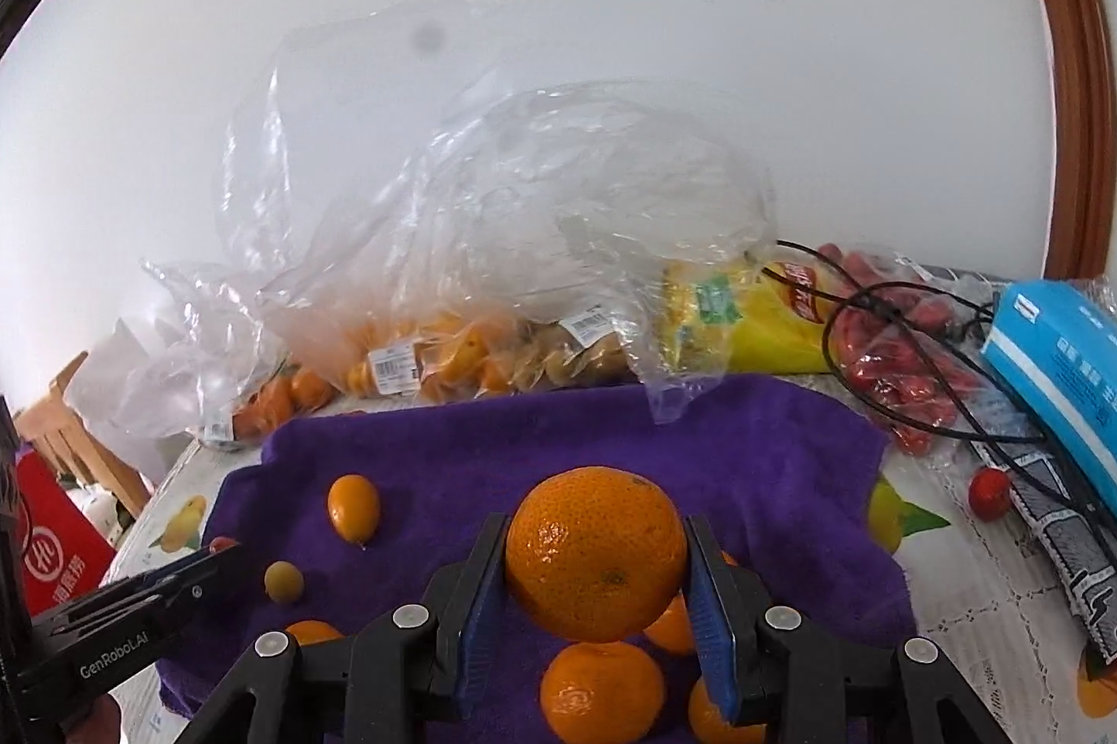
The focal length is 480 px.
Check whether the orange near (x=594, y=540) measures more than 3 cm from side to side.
Yes
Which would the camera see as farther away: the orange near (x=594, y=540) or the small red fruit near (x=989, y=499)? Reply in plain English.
In terms of distance to the camera, between the orange near (x=594, y=540) and the small red fruit near (x=989, y=499) the larger belongs to the small red fruit.
